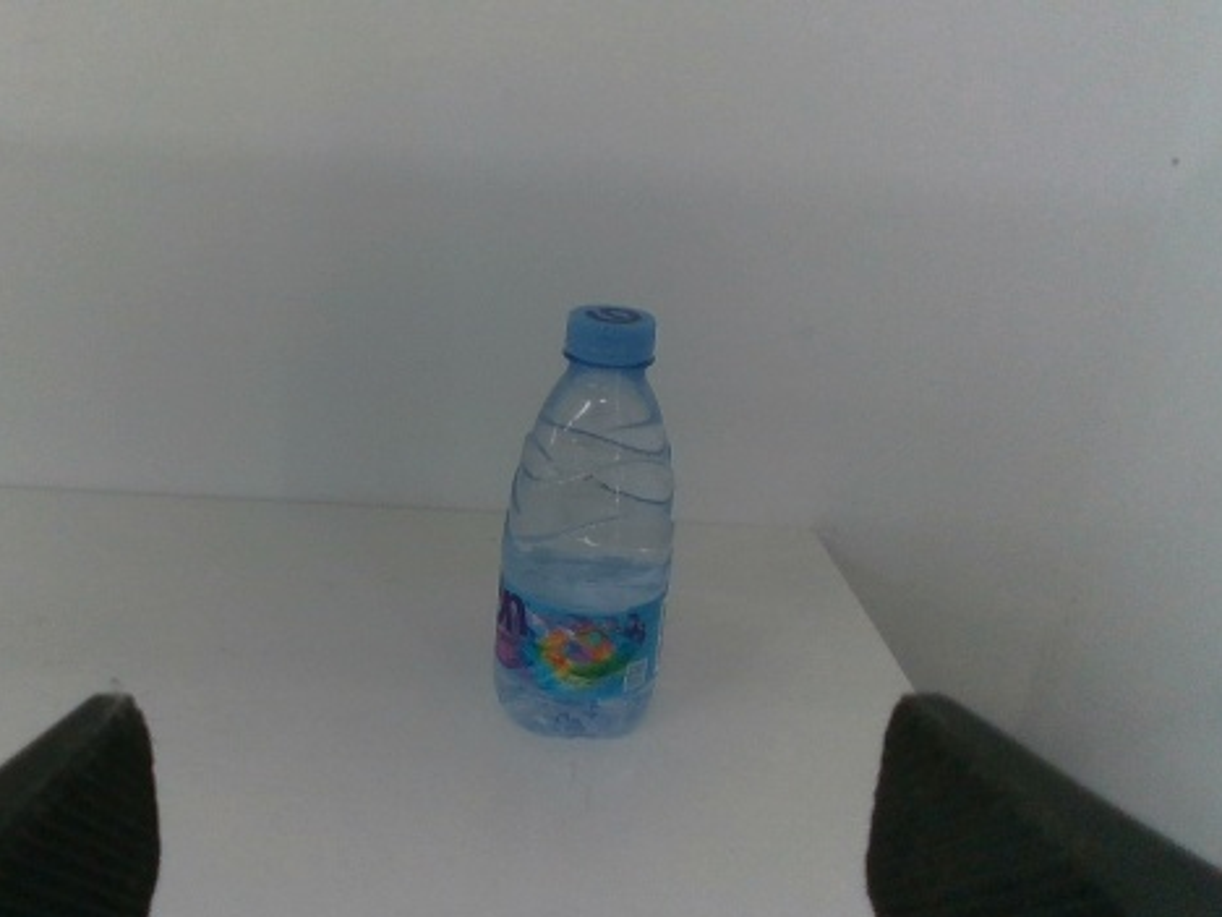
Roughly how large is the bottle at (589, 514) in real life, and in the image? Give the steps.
Actual size ≈ 16.7 cm
Edges: (572, 736), (606, 306)
Apparent size = sqrt((606 - 572)^2 + (736 - 306)^2) = 431 px
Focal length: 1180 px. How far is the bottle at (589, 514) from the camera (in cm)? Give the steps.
Distance from the camera = focal length * actual size / apparent size = 1180 * 16.7 / 431 = 45.7 cm
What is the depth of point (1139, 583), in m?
0.602
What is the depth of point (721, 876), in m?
0.410
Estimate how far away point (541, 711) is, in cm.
46.4
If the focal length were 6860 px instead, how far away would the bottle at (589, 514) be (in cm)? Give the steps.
Distance from the camera = focal length * actual size / apparent size = 6860 * 16.7 / 431 = 265.8 cm
